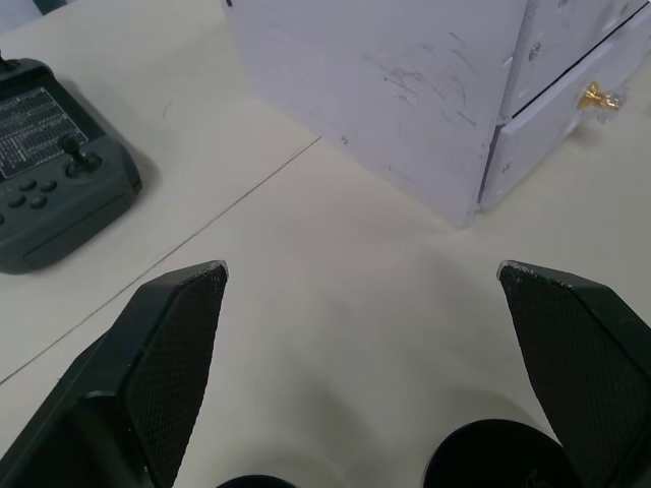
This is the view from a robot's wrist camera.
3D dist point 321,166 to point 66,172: 5.9 in
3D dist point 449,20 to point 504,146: 2.3 in
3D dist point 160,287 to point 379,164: 6.9 in
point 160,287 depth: 2.9 in
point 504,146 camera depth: 6.6 in
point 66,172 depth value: 9.1 in
